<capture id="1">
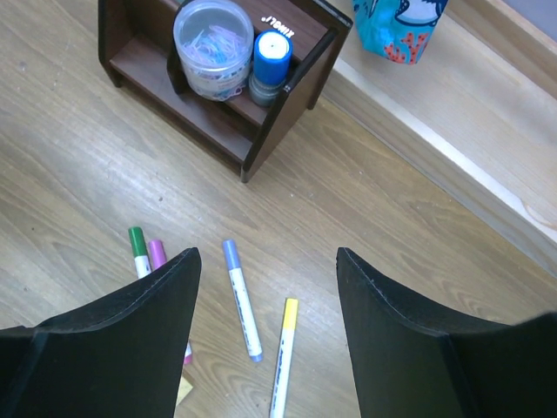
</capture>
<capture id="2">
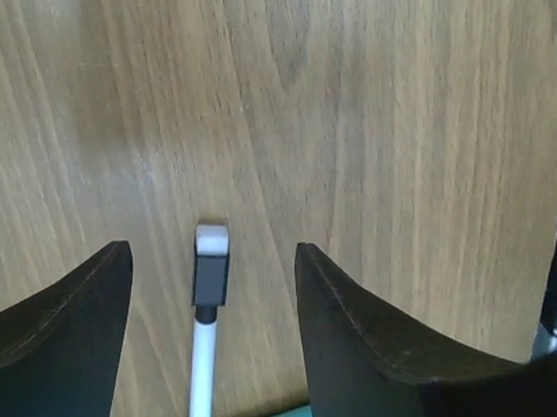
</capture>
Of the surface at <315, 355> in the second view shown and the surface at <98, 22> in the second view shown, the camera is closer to the surface at <315, 355> in the second view shown.
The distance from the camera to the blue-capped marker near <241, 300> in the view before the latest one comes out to 34.3 cm.
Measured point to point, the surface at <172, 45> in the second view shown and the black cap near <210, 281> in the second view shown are 8.6 cm apart.
